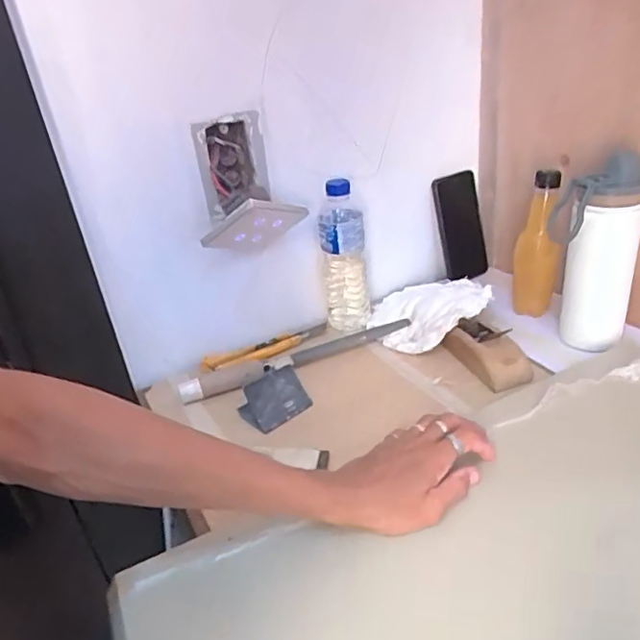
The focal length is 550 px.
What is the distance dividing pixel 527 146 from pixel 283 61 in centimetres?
55.9

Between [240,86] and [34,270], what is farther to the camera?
[240,86]

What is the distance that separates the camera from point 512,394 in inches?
23.64

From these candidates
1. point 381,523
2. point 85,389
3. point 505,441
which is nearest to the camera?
point 85,389

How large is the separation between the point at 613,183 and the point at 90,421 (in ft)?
1.90

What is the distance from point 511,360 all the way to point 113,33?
2.275 ft

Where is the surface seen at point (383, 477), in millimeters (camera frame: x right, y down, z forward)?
(53, 131, 459)

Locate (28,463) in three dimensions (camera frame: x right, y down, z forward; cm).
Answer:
(-18.4, 9.0, 34.5)

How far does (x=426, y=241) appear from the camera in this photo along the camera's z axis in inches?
35.58

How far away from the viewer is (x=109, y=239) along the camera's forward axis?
668 millimetres

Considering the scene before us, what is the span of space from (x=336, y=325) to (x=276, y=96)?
325 millimetres

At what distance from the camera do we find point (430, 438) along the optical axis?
499mm

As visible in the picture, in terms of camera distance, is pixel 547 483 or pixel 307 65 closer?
pixel 547 483

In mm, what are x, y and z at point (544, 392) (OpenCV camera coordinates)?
(241, 78, 588)

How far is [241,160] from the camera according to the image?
0.73 metres

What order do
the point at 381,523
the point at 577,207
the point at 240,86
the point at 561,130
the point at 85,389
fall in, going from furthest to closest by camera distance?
the point at 561,130
the point at 240,86
the point at 577,207
the point at 381,523
the point at 85,389

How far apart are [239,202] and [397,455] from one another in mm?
330

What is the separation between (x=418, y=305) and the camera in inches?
30.68

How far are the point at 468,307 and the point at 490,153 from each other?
0.43m

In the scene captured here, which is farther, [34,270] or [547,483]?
[34,270]

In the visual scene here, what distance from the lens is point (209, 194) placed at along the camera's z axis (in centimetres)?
67.9

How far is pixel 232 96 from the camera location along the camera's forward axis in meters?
0.78

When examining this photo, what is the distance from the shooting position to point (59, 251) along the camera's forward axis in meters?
0.59
